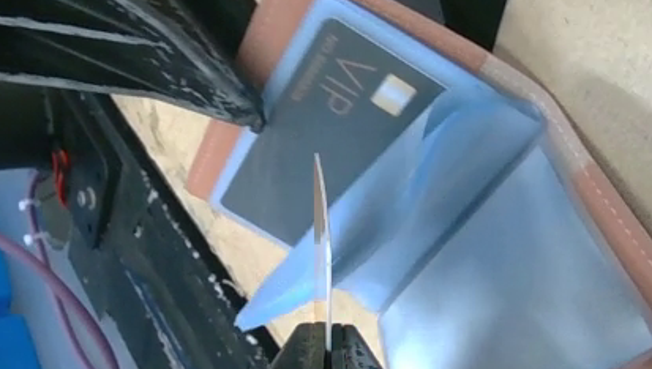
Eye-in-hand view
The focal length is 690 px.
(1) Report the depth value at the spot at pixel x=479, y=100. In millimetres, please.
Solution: 177 millimetres
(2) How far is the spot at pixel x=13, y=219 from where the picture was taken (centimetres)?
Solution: 60.4 centimetres
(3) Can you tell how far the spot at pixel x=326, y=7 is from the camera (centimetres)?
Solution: 17.9 centimetres
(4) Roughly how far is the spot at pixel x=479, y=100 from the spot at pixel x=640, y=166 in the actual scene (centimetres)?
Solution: 4.2 centimetres
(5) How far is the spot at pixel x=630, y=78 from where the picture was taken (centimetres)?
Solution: 16.5 centimetres
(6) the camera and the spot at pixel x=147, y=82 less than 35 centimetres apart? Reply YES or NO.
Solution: YES
